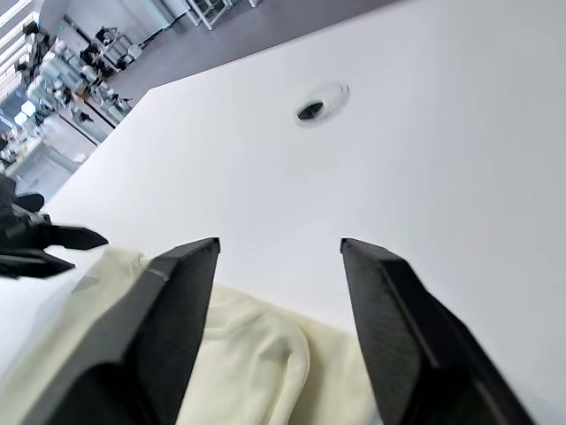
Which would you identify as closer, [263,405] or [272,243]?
[263,405]

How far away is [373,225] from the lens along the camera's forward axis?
180 millimetres

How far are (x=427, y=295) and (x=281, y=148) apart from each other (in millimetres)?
241

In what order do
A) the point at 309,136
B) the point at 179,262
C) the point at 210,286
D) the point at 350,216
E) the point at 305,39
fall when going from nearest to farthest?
the point at 179,262, the point at 210,286, the point at 350,216, the point at 309,136, the point at 305,39

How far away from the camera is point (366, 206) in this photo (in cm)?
19.1

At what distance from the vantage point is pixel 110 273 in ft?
1.026

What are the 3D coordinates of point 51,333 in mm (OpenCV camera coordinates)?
(-262, 120, 302)

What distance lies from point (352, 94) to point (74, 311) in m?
0.383

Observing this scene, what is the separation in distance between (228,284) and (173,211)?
154 mm

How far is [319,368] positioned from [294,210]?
121mm

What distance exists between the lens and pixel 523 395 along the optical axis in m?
0.105

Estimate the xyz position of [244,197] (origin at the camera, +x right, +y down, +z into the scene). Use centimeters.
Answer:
(-3.9, -3.0, 26.9)

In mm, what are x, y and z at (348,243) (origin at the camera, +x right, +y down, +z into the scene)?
(24, 6, 97)

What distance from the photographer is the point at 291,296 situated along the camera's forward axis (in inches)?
7.08

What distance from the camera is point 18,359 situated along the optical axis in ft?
0.995

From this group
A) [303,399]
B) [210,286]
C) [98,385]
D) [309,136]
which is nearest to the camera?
[98,385]

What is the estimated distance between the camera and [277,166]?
267 mm

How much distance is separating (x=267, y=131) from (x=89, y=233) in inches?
8.89

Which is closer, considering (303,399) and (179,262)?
(179,262)

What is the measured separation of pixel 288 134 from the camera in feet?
0.938

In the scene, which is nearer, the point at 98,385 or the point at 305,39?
the point at 98,385

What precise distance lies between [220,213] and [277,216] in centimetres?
7.4

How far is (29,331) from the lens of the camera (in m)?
0.327
